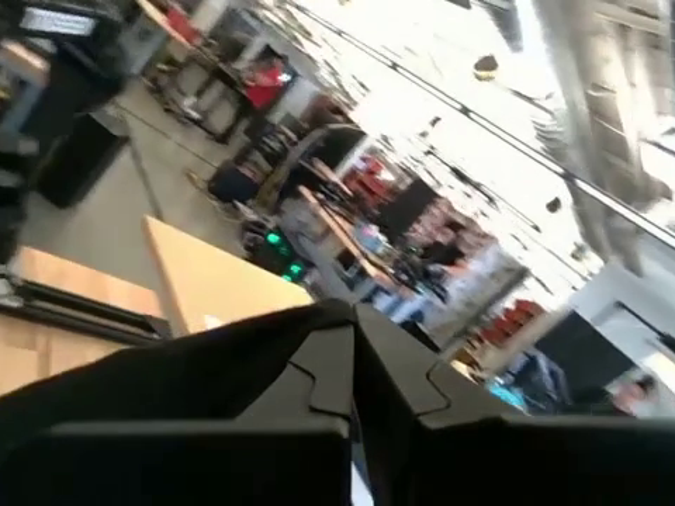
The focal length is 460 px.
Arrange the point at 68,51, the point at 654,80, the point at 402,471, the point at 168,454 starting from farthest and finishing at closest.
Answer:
the point at 654,80
the point at 68,51
the point at 402,471
the point at 168,454

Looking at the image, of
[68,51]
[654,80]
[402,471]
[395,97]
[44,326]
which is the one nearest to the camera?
[402,471]

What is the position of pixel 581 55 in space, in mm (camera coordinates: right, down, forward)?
(1767, -1442, 3469)

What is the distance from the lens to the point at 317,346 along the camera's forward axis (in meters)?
0.079

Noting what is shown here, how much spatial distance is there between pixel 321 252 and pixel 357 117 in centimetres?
172.8

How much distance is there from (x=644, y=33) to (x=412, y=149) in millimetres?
2154

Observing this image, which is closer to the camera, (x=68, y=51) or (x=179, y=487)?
(x=179, y=487)

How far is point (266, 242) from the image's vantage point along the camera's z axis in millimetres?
3876

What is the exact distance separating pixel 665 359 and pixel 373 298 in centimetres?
197.1

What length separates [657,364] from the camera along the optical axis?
10.425ft

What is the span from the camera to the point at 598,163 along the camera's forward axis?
14.085 feet

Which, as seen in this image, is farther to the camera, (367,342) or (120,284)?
(120,284)

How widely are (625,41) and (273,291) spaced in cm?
295.0

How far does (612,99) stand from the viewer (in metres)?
3.623

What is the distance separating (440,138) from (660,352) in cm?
258.2

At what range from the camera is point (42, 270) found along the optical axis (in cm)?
77.6

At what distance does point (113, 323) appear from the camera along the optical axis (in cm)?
81.2

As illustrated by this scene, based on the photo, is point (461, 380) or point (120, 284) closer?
point (461, 380)

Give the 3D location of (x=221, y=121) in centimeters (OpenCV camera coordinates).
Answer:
(-131.3, -148.0, 501.9)

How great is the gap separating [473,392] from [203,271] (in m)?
1.259

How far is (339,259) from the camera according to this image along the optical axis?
377.1 centimetres

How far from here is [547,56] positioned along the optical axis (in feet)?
10.933

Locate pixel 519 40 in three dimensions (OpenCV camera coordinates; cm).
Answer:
(130.0, -153.5, 338.7)
